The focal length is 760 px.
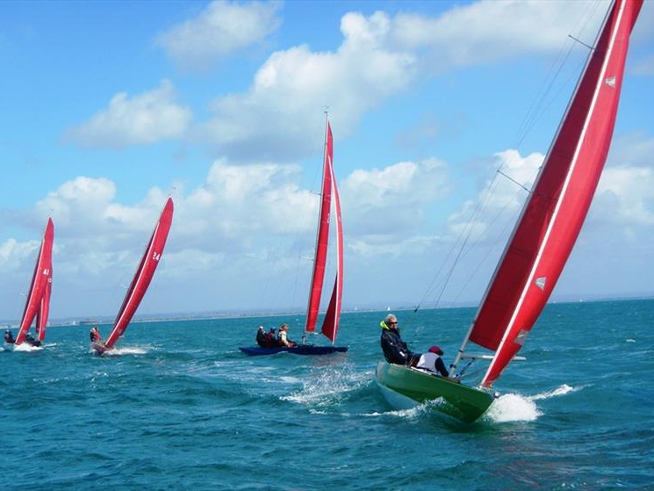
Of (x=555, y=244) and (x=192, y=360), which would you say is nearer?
(x=555, y=244)

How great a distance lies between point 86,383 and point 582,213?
19.2 m

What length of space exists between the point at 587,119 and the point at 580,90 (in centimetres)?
77

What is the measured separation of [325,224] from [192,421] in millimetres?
18597

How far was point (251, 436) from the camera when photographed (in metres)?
16.4

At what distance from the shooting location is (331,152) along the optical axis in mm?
36719

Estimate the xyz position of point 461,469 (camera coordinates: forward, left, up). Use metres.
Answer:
(12.64, -2.24, -3.74)

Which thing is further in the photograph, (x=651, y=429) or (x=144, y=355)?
(x=144, y=355)

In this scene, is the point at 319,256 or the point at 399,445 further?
the point at 319,256

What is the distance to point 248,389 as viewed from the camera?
24.0 meters

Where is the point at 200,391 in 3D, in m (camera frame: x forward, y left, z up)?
(23.66, 3.95, -4.55)

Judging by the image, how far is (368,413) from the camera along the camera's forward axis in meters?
18.5

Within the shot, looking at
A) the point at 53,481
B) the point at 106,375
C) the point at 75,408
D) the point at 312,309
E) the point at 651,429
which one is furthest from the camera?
the point at 312,309

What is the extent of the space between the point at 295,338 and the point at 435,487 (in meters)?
49.2

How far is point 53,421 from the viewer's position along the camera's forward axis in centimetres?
1922

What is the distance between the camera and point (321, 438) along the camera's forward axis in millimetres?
15781

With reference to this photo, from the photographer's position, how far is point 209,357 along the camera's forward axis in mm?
38097

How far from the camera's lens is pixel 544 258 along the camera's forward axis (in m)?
14.5

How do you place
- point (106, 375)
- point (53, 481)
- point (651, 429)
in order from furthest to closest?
point (106, 375) → point (651, 429) → point (53, 481)

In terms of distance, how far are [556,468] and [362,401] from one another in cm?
837

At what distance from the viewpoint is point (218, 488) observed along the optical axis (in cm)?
1226

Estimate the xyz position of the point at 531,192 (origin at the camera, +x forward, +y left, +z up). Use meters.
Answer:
(15.24, -4.12, 1.06)

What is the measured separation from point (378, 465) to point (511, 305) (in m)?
4.44
